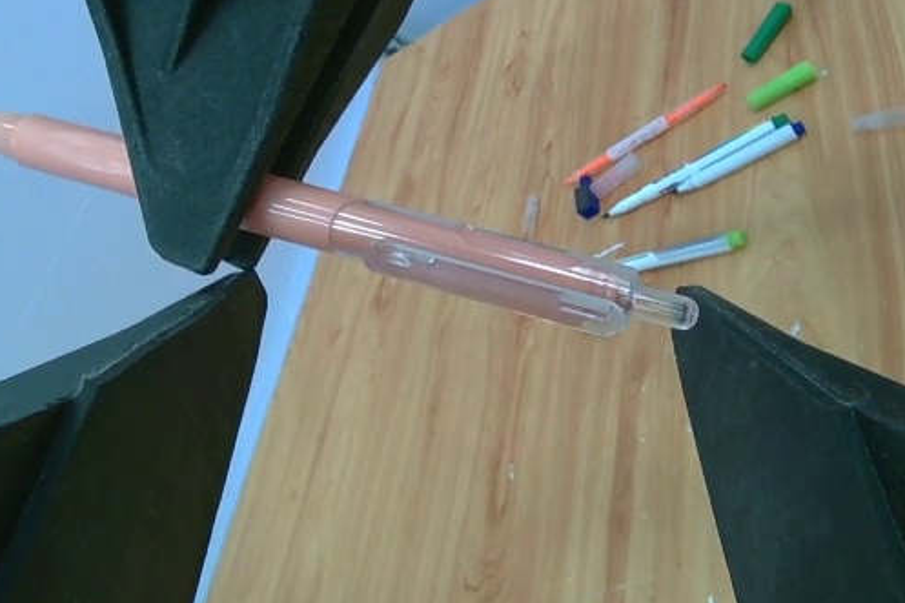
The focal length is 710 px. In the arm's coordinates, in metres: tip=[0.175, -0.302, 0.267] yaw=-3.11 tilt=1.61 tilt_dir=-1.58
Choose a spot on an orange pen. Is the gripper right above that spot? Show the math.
Orange pen: pixel (683, 112)
Spot straight below the gripper: (462, 293)
Offset right in the image: about -0.036 m (as if seen from straight overhead; perspective puts the point's pixel right of the landing spot)
Offset up in the image: about 0.291 m
Image right, in the arm's axes = (cos(yaw), sin(yaw)) = (cos(-3.11), sin(-3.11)) = (-1.000, -0.032)
Image up, in the arm's axes = (-sin(yaw), cos(yaw)) = (0.032, -1.000)
Move = offset right * image right + offset up * image up = -0.036 * (-1.000, -0.032) + 0.291 * (0.032, -1.000) = (0.045, -0.290) m
New position = tip + move = (0.175, -0.302) + (0.045, -0.290) = (0.220, -0.592) m
Length of the move = sqrt(0.045^2 + (-0.290)^2) = 0.293 m
Lined up (within 0.02 m)? 0.293 >= 0.02, so no
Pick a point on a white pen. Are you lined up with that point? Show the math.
White pen: pixel (793, 130)
Spot straight below the gripper: (462, 293)
Offset right in the image: about 0.022 m
Offset up in the image: about 0.225 m
Image right, in the arm's axes = (cos(yaw), sin(yaw)) = (cos(-3.11), sin(-3.11)) = (-1.000, -0.032)
Image up, in the arm's axes = (-sin(yaw), cos(yaw)) = (0.032, -1.000)
Move = offset right * image right + offset up * image up = 0.022 * (-1.000, -0.032) + 0.225 * (0.032, -1.000) = (-0.015, -0.226) m
New position = tip + move = (0.175, -0.302) + (-0.015, -0.226) = (0.160, -0.528) m
Length of the move = sqrt((-0.015)^2 + (-0.226)^2) = 0.226 m
Lined up (within 0.02 m)? 0.226 >= 0.02, so no
